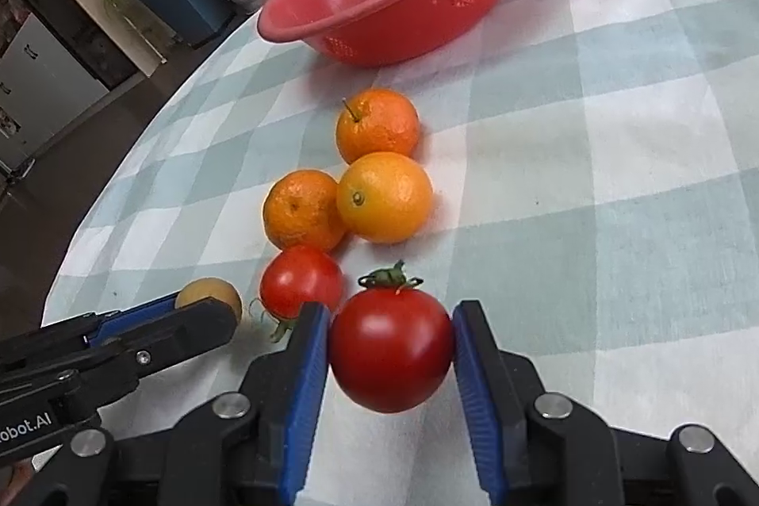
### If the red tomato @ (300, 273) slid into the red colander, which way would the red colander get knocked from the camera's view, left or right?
right

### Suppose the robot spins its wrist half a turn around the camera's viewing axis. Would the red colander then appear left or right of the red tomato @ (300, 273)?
left

